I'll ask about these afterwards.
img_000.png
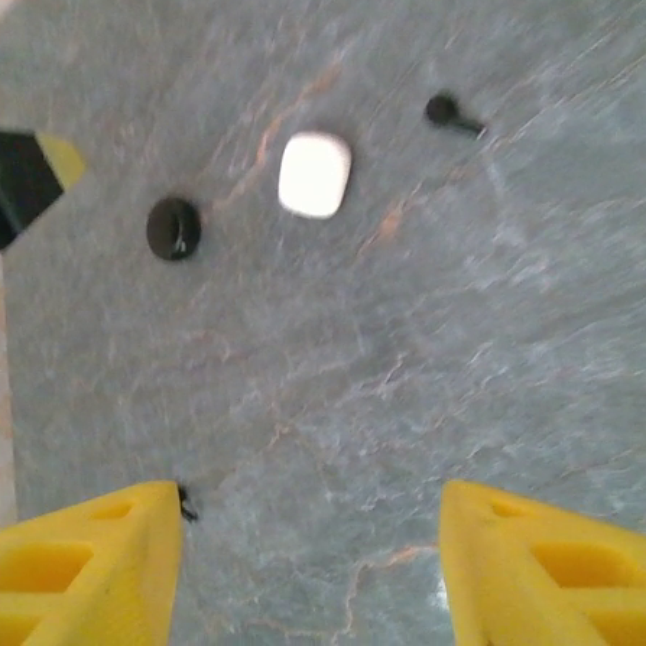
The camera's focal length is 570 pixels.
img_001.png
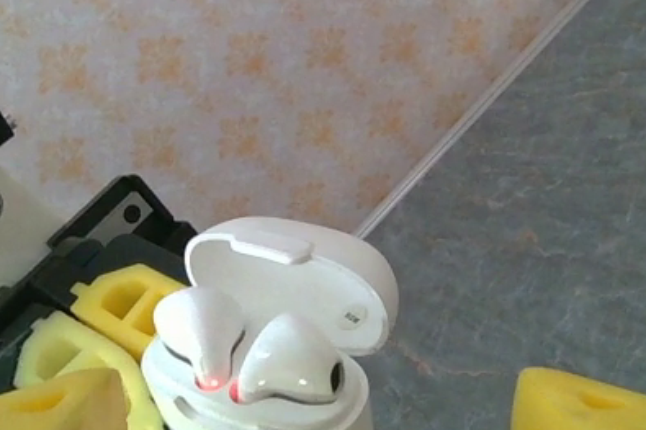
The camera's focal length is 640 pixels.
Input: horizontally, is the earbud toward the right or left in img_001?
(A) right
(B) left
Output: B
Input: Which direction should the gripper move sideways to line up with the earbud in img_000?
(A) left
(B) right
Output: B
